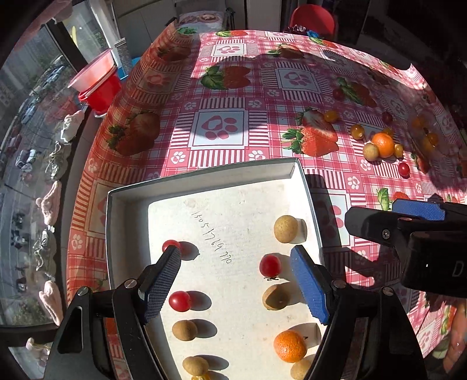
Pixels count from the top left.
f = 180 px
1. What's the distance to the white tray from the camera position? Tell me briefly.
Close to 192 millimeters.
2. What's the distance to the red tomato near (x=179, y=300) from the camera position? Tell me briefly.
Close to 147 millimeters.
3. What's the distance to the orange near (x=289, y=343) from the camera position? Tell me briefly.
Close to 121 millimeters.
4. What's the distance to the brownish round fruit near (x=286, y=226) from the camera position? Tell me briefly.
Close to 162 millimeters.
5. Measured side to side, is the brownish round fruit near (x=286, y=226) larger than 10 millimeters? Reply YES or NO.
YES
